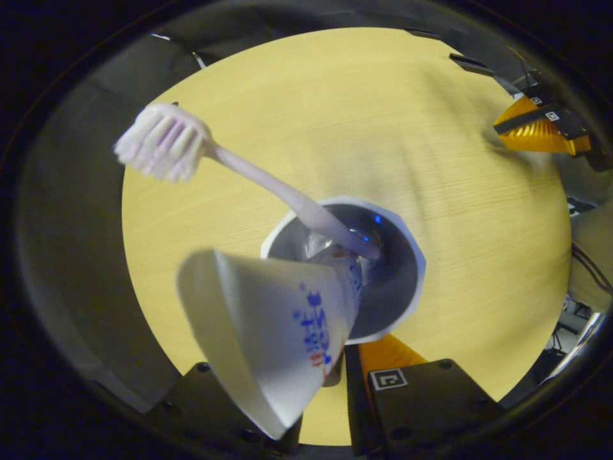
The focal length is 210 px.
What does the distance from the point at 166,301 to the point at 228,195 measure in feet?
0.993

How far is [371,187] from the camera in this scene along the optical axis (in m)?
0.255

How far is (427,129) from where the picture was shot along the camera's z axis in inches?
9.18

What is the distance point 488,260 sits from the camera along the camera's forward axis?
204mm

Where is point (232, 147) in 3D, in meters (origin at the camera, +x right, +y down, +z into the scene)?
(-0.127, -0.157, 0.305)

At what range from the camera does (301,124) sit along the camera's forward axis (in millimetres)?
278

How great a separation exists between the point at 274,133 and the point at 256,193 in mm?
114

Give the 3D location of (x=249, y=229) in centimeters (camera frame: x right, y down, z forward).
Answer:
(-8.3, -0.1, 29.1)

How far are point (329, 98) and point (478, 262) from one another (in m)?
0.368

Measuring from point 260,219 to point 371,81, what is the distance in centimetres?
32.7

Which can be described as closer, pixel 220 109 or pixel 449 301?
pixel 449 301

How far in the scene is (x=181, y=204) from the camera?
32.6 cm

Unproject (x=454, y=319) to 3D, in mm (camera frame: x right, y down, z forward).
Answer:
(217, 151, 216)

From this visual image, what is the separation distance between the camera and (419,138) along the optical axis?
0.237 meters

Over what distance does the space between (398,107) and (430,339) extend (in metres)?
0.414

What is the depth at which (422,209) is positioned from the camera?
0.236 meters

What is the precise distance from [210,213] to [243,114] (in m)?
0.209

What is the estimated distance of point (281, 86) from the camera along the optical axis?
28.7 cm

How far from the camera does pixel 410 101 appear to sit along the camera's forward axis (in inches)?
9.32

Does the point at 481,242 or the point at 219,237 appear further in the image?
the point at 219,237

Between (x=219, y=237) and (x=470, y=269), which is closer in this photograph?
(x=470, y=269)
